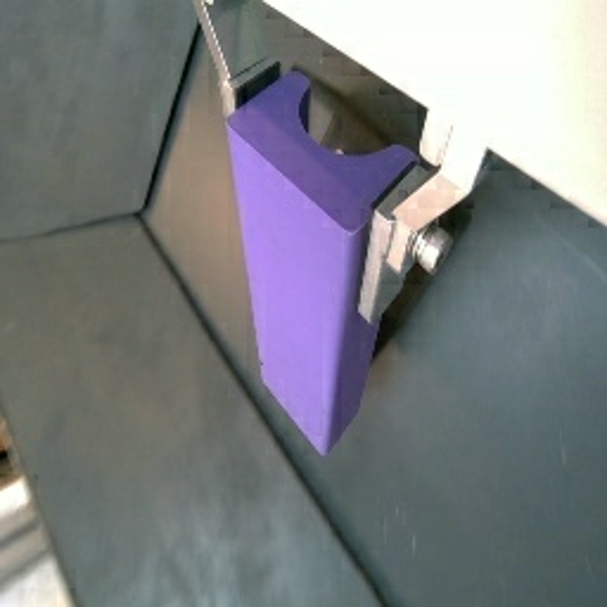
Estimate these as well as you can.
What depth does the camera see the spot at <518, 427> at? 24.6 cm
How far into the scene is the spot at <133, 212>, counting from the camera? 45.2 cm
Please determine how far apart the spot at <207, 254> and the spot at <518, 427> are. 30.2 cm
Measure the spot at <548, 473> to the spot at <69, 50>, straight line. 49.0 cm
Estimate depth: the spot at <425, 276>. 26.3 cm
